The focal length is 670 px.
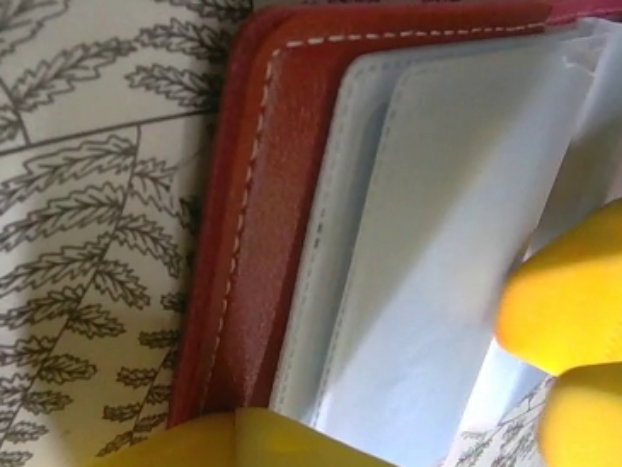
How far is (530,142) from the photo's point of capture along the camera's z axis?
112mm

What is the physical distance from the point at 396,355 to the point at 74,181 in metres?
0.069

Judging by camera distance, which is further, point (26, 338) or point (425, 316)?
point (425, 316)

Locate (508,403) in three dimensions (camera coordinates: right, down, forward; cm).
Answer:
(4.8, 4.1, 17.2)

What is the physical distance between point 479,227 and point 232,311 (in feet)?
0.166

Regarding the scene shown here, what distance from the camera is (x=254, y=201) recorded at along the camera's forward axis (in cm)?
7.2

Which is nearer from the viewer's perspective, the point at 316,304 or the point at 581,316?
the point at 316,304

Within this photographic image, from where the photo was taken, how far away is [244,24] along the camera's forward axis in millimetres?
65

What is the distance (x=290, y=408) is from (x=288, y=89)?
4.9cm

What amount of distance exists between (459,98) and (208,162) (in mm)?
37

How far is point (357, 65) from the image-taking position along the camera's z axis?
73mm

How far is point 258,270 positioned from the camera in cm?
7.9

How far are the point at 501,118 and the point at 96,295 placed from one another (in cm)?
6.5

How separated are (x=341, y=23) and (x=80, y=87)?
29 millimetres

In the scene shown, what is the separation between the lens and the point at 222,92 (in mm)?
67

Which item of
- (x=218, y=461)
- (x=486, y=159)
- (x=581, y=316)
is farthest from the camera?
(x=581, y=316)

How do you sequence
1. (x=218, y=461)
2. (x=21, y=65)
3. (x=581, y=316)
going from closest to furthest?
1. (x=21, y=65)
2. (x=218, y=461)
3. (x=581, y=316)

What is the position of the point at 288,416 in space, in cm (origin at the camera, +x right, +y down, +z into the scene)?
(-0.3, 2.6, 9.7)

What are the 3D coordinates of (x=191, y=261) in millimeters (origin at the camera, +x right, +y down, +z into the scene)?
(-14, 3, 77)

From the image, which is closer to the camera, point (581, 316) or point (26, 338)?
point (26, 338)

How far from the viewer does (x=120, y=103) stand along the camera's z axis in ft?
0.195

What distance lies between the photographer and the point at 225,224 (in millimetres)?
71

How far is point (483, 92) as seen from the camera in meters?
0.094
